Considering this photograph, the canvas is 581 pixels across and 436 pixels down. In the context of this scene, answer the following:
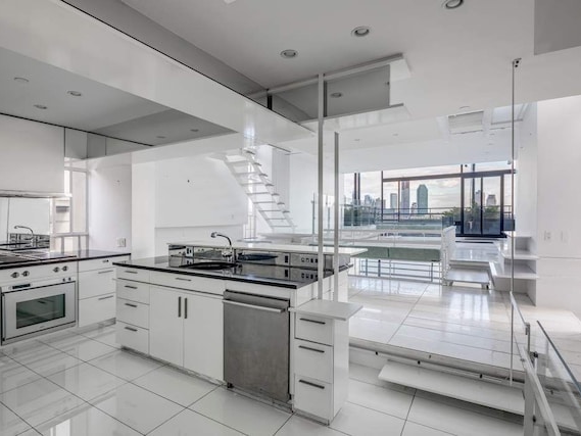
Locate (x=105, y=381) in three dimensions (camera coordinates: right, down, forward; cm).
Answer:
(-159, 140, 271)

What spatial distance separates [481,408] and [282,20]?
297cm

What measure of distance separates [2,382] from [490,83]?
488 centimetres

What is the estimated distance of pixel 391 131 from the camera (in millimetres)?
4594

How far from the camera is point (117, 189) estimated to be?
4.46 meters

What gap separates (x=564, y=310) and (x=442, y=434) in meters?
2.77

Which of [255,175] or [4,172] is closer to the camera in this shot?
[4,172]

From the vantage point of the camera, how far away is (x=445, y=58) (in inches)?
93.2

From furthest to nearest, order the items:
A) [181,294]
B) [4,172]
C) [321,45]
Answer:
[4,172] → [181,294] → [321,45]

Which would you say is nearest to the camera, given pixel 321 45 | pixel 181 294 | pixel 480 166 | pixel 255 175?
pixel 321 45

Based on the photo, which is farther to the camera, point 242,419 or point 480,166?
point 480,166

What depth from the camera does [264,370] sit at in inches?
95.1

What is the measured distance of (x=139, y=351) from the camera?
124 inches

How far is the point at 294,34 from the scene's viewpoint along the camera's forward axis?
2005 mm

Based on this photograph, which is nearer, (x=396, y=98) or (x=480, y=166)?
(x=396, y=98)

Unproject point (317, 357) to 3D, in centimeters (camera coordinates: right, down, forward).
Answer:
(18, 96, 223)

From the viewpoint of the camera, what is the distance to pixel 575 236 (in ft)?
12.2

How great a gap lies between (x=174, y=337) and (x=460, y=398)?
7.68ft

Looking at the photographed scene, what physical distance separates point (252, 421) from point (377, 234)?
16.8ft

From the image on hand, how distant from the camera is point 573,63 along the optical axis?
2.50m

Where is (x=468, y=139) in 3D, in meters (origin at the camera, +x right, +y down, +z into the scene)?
(3.29, -1.46, 6.18)

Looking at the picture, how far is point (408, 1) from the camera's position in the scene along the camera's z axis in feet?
5.59

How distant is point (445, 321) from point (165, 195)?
482cm
